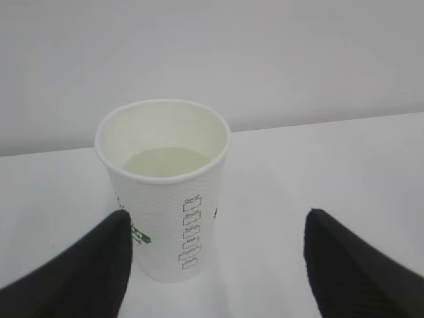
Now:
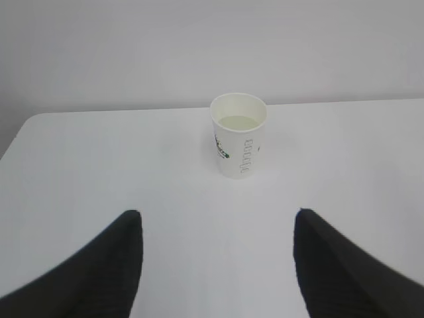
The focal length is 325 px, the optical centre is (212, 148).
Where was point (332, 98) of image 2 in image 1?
[311, 119]
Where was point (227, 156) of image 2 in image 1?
[147, 240]
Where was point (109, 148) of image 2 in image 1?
out of view
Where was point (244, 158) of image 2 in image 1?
[185, 239]
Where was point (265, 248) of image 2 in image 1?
out of view
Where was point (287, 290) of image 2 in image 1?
out of view
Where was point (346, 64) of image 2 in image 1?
[329, 65]
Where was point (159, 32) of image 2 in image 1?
[9, 11]
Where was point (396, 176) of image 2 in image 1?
out of view
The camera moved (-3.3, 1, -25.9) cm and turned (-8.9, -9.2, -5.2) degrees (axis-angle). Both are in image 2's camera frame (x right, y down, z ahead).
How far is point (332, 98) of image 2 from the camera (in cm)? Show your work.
Same point in image 1: (311, 119)
Lens distortion: small
Without the rotation = (311, 119) rotated by (8.9, 9.2, 5.2) degrees = (380, 76)
Parallax in x = 380 - 332 = 48 px
Pixels from centre = 380 - 212 = 168 px
Depth = (focal length * move right - pixels from centre * move ahead) / parallax = (325 * (-3.3) - 168 * (-25.9)) / 48 = (-1072.5 - (-4351.2)) / 48 = 3278.7 / 48 = 68.3 cm
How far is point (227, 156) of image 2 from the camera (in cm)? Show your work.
Same point in image 1: (147, 240)
Lens distortion: small
Without the rotation = (147, 240) rotated by (8.9, 9.2, 5.2) degrees = (196, 182)
Parallax in x = 196 - 227 = -31 px
Pixels from centre = 196 - 212 = -16 px
Depth = (focal length * move right - pixels from centre * move ahead) / parallax = (325 * (-3.3) - (-16) * (-25.9)) / (-31) = (-1072.5 - 414.4) / (-31) = -1486.9 / (-31) = 48.0 cm
